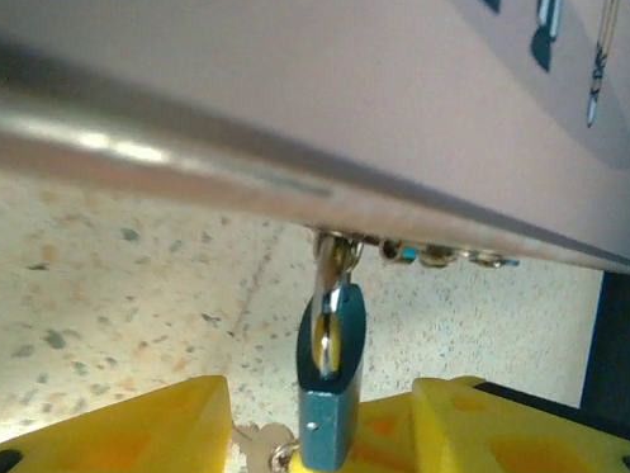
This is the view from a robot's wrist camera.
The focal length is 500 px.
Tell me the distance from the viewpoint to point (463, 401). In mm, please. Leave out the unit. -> 79
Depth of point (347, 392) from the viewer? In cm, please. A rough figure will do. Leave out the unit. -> 9
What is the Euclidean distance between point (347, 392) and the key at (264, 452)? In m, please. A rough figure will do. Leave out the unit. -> 0.03
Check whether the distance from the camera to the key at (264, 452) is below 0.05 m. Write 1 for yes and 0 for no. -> 0
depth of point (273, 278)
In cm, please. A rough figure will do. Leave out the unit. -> 15
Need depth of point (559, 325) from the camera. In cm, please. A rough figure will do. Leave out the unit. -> 43
